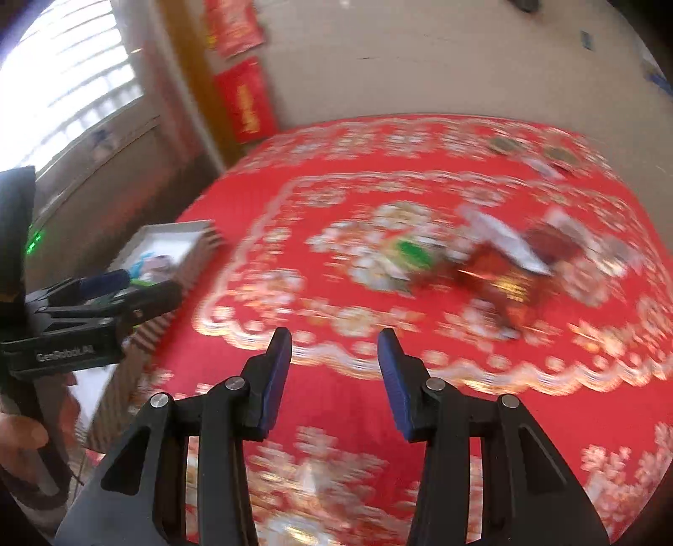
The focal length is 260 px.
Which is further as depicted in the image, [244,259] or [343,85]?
[343,85]

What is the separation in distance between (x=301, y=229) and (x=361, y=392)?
198 mm

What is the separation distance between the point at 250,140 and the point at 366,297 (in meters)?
0.715

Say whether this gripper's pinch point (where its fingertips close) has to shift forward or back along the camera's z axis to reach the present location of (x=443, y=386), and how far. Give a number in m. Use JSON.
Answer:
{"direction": "back", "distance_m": 0.057}

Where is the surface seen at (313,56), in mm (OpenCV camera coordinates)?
(-48, -540, 472)

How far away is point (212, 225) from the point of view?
0.988 ft

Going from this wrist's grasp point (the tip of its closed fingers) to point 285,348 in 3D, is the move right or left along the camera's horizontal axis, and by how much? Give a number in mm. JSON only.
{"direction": "left", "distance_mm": 21}

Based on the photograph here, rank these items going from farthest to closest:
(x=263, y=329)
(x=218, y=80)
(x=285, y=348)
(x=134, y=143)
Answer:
(x=218, y=80) > (x=134, y=143) > (x=263, y=329) > (x=285, y=348)

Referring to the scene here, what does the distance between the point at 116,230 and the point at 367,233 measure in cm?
60.7

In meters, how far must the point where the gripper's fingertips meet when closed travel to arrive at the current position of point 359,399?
0.060

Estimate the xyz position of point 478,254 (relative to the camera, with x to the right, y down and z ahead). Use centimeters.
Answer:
(11.9, -1.6, 18.8)

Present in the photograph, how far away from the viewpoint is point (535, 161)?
11.10 inches

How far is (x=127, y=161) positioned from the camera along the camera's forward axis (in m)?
0.453

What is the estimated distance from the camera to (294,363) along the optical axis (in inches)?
7.51

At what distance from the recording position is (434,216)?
10.25 inches

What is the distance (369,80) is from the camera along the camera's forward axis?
1.605ft

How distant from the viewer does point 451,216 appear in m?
0.253

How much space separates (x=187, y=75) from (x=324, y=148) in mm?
527

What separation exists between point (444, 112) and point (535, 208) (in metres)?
0.404

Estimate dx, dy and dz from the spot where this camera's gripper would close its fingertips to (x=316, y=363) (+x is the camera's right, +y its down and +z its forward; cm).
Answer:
(-1.4, 3.0, 5.8)

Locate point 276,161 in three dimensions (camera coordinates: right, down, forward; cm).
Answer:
(-11.5, -22.8, 48.0)

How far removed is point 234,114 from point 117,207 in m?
0.445

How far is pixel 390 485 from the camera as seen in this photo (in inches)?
4.58

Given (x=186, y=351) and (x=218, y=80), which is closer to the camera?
(x=186, y=351)

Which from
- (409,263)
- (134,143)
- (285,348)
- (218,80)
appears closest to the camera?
(285,348)

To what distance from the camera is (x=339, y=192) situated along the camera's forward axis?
0.333 meters

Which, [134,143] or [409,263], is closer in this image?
[409,263]
